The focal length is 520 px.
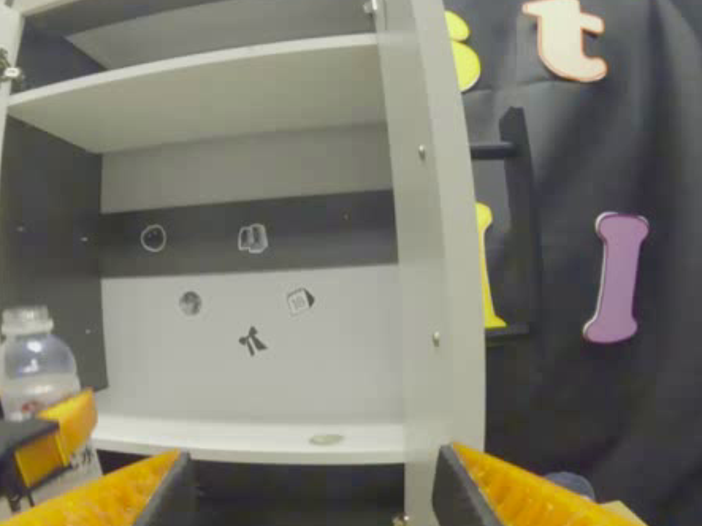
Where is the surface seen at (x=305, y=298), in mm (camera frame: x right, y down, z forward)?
(-68, 61, 756)

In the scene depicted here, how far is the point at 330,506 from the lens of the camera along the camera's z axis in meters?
0.76

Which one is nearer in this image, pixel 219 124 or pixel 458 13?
pixel 219 124

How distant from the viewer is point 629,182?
962 mm

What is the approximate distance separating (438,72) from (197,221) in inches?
24.87

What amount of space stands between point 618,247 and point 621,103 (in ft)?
1.21

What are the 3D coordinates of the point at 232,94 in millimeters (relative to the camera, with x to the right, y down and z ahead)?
(-145, -239, 587)

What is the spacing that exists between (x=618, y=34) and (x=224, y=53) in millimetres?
1018

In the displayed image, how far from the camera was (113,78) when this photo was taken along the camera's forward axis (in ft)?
1.63

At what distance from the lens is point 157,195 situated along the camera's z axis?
77.8cm

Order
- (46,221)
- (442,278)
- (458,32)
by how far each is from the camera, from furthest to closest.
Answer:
(458,32) → (46,221) → (442,278)

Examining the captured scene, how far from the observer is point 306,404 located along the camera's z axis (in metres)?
0.75

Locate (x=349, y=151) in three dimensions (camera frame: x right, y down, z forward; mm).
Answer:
(0, -191, 751)

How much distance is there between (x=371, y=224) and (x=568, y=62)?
0.70 meters

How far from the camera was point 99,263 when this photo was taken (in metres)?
0.77

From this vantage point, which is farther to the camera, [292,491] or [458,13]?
[458,13]

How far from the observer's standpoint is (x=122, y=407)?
65.3cm

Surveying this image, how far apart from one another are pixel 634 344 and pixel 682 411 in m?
0.24

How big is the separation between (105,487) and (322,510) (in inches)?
29.28

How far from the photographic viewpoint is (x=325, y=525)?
69.3cm

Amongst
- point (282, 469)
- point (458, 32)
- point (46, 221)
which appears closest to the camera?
point (46, 221)

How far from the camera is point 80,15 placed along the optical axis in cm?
55.4
